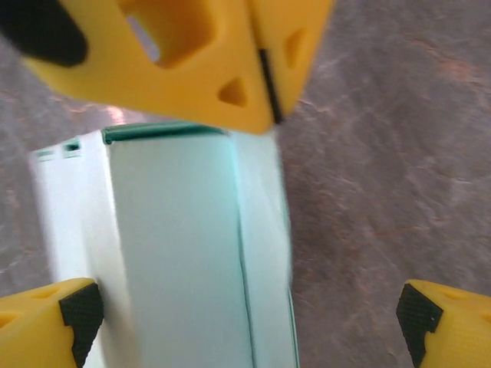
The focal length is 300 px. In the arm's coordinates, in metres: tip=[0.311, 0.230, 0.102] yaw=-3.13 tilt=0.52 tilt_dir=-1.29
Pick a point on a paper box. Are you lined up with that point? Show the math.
Paper box: at (176, 253)
Where the gripper would land: (270, 247)
Offset right in the picture: about -0.023 m
Offset up in the picture: about 0.012 m
Picture right, in the arm's axes = (cos(yaw), sin(yaw)) = (cos(-3.13), sin(-3.13)) = (-1.000, -0.012)
Picture up, in the arm's axes = (-sin(yaw), cos(yaw)) = (0.012, -1.000)
Move = offset right * picture right + offset up * picture up = -0.023 * (-1.000, -0.012) + 0.012 * (0.012, -1.000) = (0.023, -0.012) m
Target = tip + move = (0.311, 0.230) + (0.023, -0.012) = (0.334, 0.218) m
Distance to move = sqrt(0.023^2 + (-0.012)^2) = 0.026 m
Lined up (within 0.02 m)? 0.026 >= 0.02, so no
